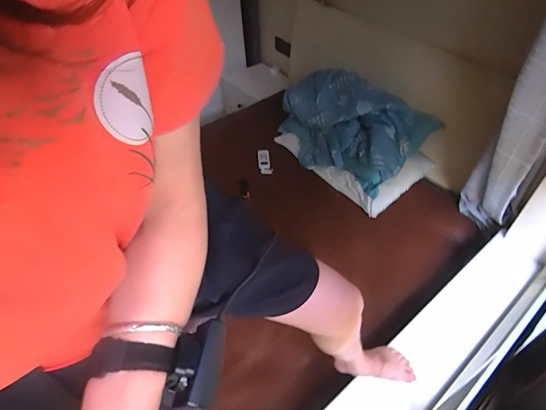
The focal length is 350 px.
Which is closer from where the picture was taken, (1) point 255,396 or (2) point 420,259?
(1) point 255,396

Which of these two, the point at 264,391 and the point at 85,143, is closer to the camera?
the point at 85,143

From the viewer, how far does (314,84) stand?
1773 millimetres

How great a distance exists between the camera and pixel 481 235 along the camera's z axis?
55.79 inches

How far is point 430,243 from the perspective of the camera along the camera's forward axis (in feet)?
5.266

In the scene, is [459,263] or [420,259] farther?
[420,259]

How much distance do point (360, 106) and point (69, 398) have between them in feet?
5.088

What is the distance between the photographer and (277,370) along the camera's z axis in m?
1.168

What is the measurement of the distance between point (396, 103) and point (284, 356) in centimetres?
116.9

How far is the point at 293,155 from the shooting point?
1.894 m

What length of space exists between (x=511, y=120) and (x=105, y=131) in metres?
1.118

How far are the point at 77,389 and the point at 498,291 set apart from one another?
5.016 ft

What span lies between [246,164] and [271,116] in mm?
343

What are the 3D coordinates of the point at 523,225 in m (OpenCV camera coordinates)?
(0.951, 0.078, 1.257)

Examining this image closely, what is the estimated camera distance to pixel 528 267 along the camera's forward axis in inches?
47.50

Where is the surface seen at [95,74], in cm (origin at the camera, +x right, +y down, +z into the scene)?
(-8.7, -6.4, 18.4)

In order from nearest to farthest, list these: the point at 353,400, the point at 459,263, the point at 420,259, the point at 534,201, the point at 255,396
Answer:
the point at 353,400 → the point at 255,396 → the point at 534,201 → the point at 459,263 → the point at 420,259

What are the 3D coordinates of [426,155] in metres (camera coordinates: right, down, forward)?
(0.793, -0.257, 1.751)

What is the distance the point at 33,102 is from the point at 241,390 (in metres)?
1.169

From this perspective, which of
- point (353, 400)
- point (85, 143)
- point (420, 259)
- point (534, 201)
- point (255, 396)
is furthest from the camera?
point (420, 259)

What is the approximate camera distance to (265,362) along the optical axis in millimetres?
1190

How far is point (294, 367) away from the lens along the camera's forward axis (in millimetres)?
1162

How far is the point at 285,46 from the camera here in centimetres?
255.0
